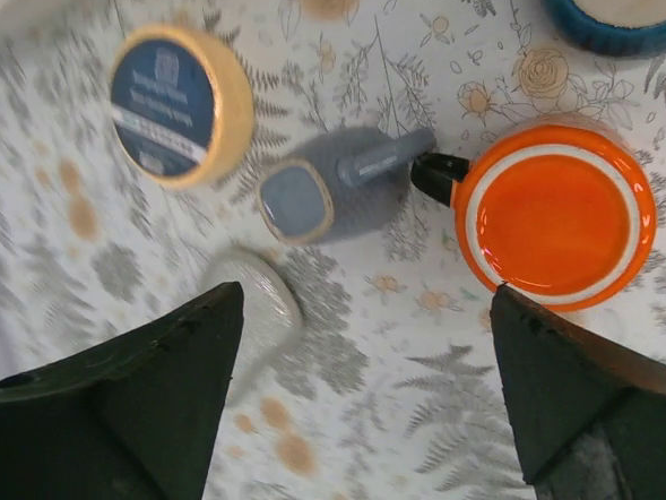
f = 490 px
1. Considering only the grey sponge at (256, 309) and the upright orange mug at (551, 223), is the grey sponge at (256, 309) in the background or the foreground?
The background
2. From the camera, which is not to the left of the other, the grey mug at (336, 189) or the upright orange mug at (551, 223)?
The upright orange mug
3. Which side edge of the image is the upright orange mug at (551, 223) not nearer to than the grey mug at (336, 189), left or right?
Left
4. Would tapping the blue-and-yellow round tin at (178, 105) from the right move it closer to the middle of the image?
No
5. Under the convention that brightness falls off with distance from the lens in a depth image, which object shows up more dimly, the grey mug at (336, 189) or the grey sponge at (256, 309)?
The grey sponge
